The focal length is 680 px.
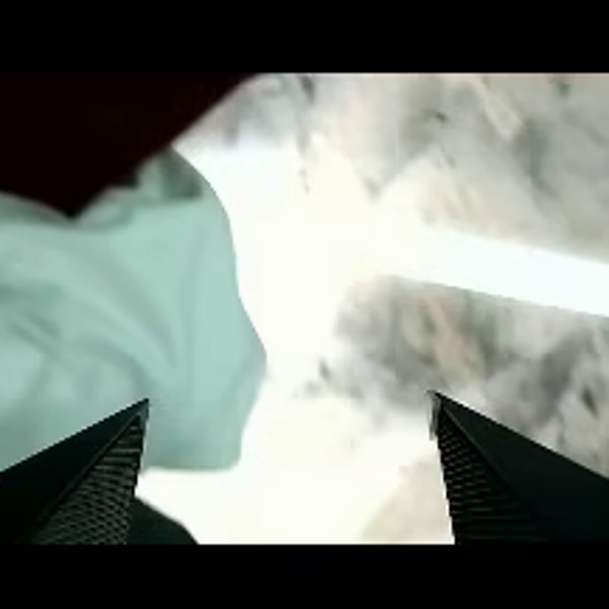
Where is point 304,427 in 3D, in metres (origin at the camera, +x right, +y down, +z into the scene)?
(0.000, 0.067, 0.366)

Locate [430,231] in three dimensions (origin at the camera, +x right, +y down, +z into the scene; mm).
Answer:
(70, -41, 378)

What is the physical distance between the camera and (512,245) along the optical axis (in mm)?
384

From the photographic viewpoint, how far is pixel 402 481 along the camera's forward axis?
0.37 m

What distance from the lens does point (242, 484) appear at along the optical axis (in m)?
0.36

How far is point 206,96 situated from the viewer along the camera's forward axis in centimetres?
36.3

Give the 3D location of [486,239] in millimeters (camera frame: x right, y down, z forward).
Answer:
(102, -36, 382)

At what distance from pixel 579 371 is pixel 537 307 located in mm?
45

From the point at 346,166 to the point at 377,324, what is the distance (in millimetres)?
88

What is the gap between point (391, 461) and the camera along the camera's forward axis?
37.1 cm

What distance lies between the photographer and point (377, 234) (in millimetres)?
374

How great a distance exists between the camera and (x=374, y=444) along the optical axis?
1.215ft

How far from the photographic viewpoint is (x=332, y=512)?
36.7 centimetres

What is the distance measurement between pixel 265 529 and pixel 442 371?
13.0cm

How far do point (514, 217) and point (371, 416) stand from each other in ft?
0.45

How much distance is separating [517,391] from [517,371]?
1.1 centimetres

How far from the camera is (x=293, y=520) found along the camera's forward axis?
0.36m
